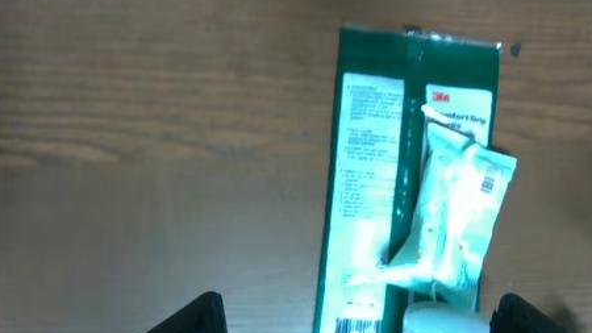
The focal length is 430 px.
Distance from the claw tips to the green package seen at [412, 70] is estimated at 29.2 cm.
